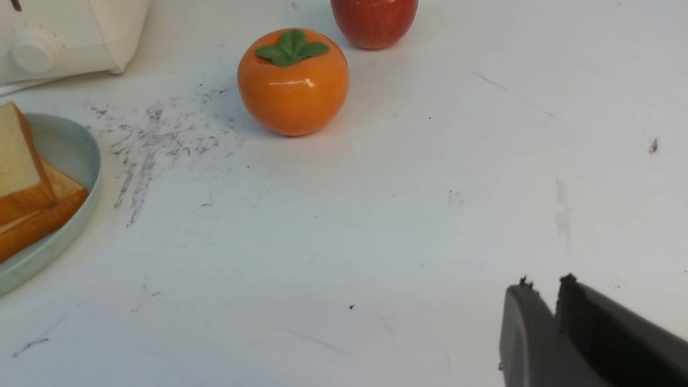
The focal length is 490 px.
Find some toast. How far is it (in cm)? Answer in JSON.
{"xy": [29, 229], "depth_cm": 28.9}
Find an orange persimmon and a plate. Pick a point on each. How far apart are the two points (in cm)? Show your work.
Orange persimmon: pixel (292, 73), depth: about 33.0 cm
Plate: pixel (65, 143), depth: about 36.2 cm
Difference across the image: about 17.7 cm
Depth difference = 36.2 - 33.0 = 3.2 cm
Total distance = sqrt(difference across the image^2 + depth difference^2) = sqrt(17.7^2 + 3.2^2) = 18.0 cm
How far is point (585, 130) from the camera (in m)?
0.364
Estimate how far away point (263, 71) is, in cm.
33.5
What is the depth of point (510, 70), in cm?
43.0
